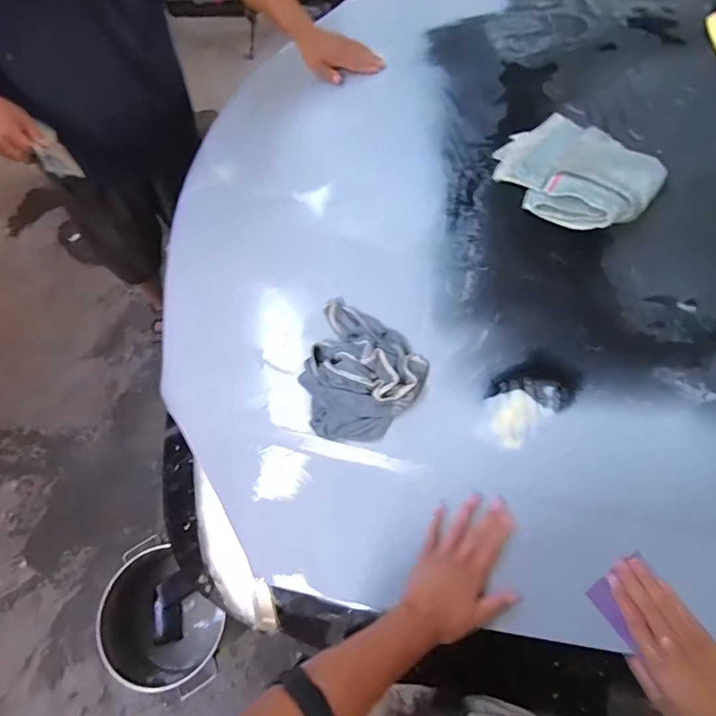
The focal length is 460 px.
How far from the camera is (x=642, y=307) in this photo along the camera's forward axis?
65.1cm

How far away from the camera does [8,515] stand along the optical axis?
1.474 m

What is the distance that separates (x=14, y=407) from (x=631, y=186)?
6.170 feet

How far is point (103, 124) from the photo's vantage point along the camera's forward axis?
37.37 inches

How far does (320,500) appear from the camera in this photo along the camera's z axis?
0.667 m

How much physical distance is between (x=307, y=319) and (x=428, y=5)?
95.1 cm

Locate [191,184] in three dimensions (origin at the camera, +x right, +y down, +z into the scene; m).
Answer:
(-0.322, -0.335, 0.891)

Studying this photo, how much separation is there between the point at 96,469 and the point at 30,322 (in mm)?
625

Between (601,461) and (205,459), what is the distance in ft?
1.818

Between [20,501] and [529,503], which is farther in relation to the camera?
[20,501]

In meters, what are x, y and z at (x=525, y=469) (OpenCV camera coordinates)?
(0.220, 0.146, 0.597)

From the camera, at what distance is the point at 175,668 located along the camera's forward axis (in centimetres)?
114.1

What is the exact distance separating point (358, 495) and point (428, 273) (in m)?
0.351

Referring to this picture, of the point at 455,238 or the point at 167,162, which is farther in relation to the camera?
the point at 167,162

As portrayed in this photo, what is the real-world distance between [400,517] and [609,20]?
1.074m

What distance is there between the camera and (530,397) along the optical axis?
621mm

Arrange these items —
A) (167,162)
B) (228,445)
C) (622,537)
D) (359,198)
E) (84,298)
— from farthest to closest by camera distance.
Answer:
(84,298) → (167,162) → (359,198) → (228,445) → (622,537)

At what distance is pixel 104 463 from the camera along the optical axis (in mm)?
1572

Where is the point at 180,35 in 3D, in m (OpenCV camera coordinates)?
(-0.823, -1.499, 2.145)

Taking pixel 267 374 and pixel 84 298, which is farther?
pixel 84 298

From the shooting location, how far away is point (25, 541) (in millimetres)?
1447

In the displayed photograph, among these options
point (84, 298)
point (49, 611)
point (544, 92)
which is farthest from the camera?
point (84, 298)

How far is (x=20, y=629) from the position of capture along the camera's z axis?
1.346 meters
